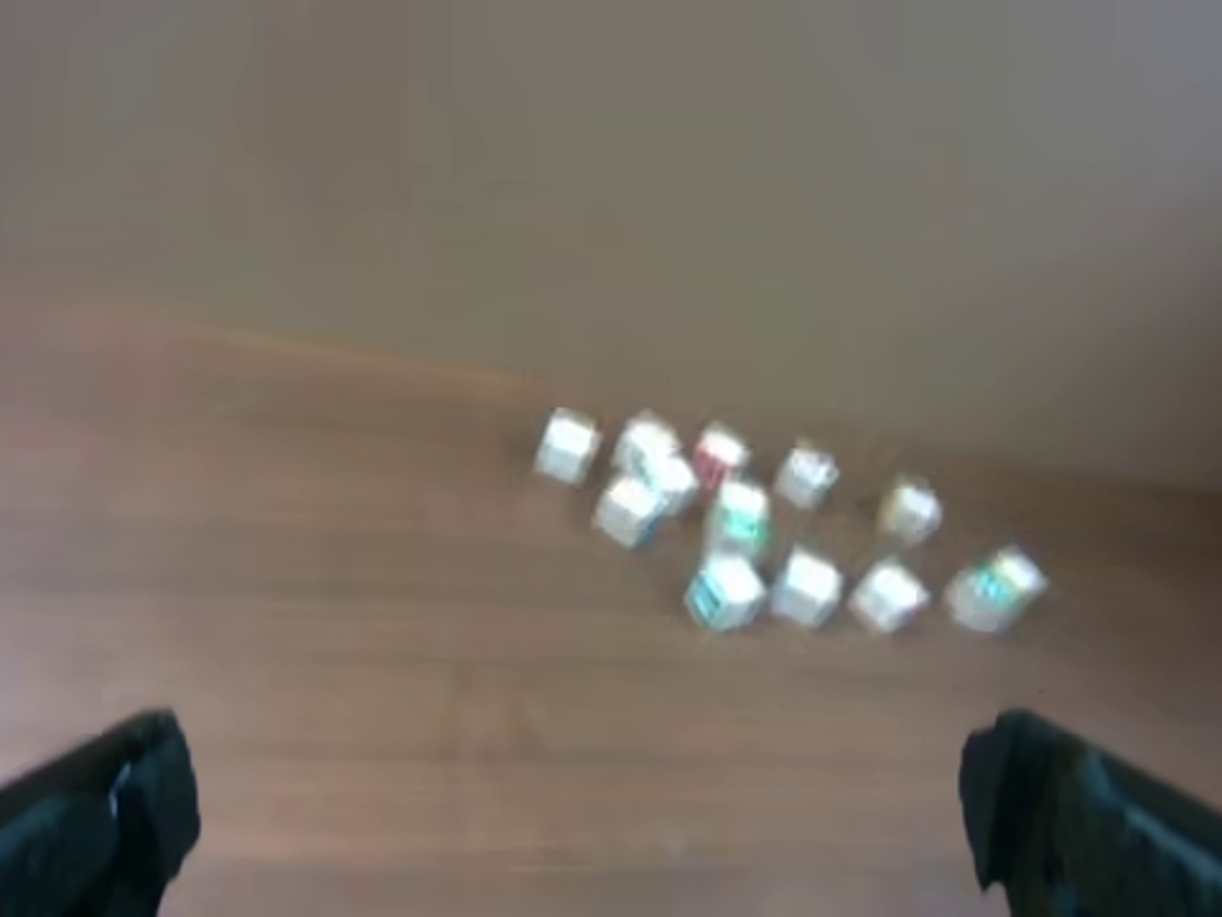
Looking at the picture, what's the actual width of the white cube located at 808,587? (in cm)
Roughly 4.1cm

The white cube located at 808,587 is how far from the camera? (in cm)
Roughly 52.9cm

